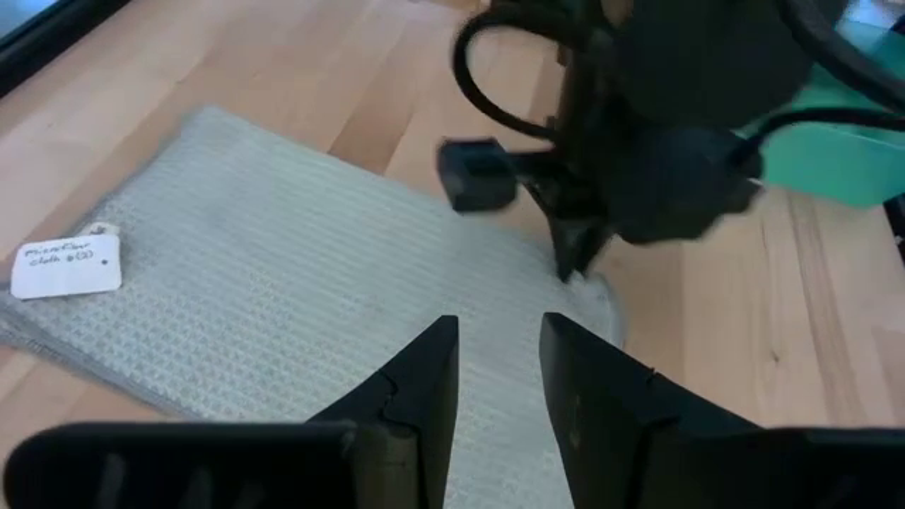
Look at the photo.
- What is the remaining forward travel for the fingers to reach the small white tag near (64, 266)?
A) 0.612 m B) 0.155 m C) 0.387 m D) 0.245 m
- B) 0.155 m
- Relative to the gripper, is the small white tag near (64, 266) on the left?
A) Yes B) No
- A) Yes
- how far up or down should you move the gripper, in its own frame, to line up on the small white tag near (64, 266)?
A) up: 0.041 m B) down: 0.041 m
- B) down: 0.041 m
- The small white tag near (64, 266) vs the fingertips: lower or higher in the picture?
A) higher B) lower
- A) higher
